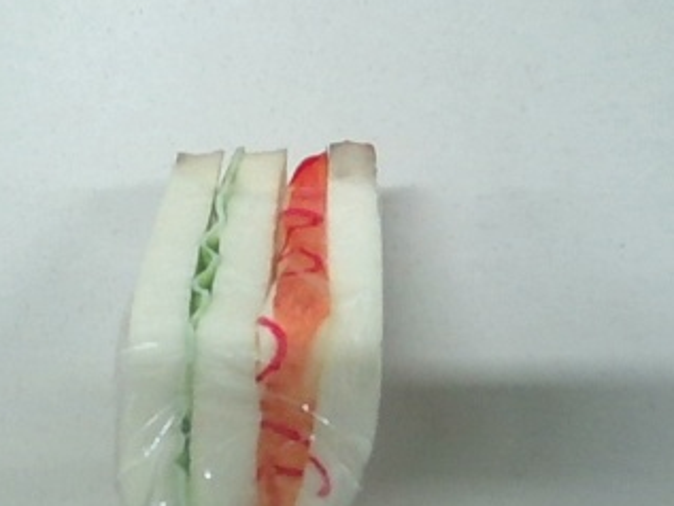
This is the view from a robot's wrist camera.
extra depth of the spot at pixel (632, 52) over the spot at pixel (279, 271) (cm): 9.0
